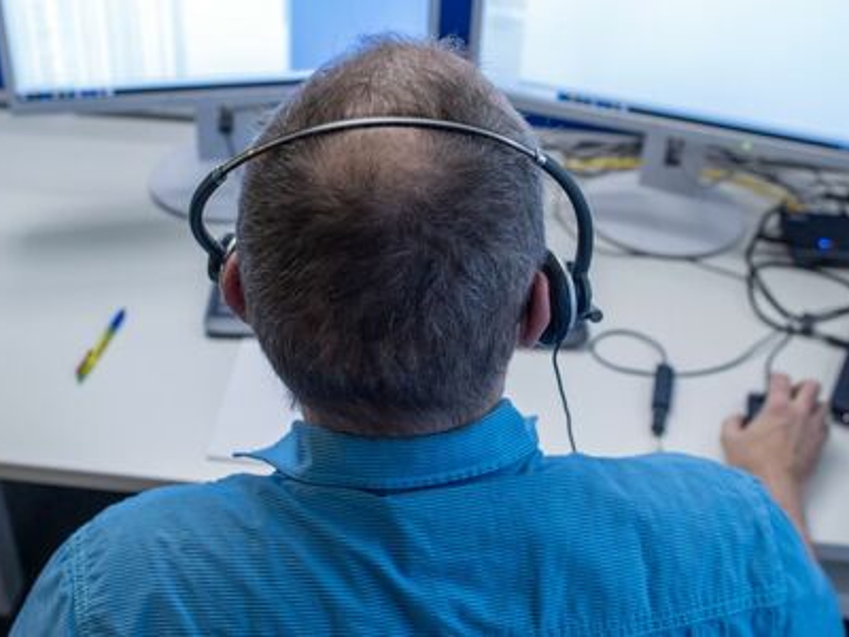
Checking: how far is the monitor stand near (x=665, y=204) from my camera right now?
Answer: 149.9 cm.
